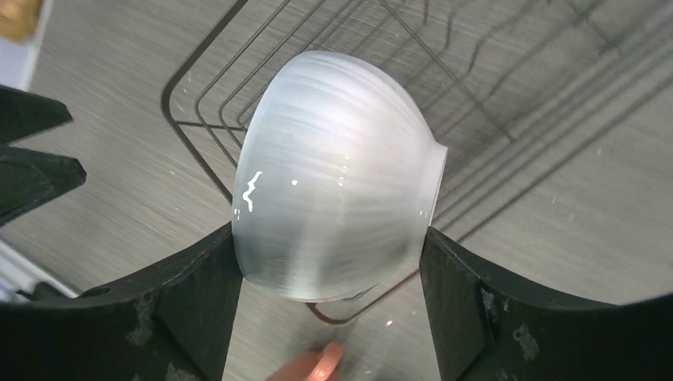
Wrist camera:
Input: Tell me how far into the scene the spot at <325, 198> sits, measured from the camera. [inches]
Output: 4.4 inches
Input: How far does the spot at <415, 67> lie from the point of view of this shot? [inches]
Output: 13.6 inches
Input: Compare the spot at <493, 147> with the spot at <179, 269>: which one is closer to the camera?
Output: The spot at <179, 269>
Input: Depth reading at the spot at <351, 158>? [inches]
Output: 4.5 inches
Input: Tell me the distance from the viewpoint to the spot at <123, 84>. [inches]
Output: 17.3 inches
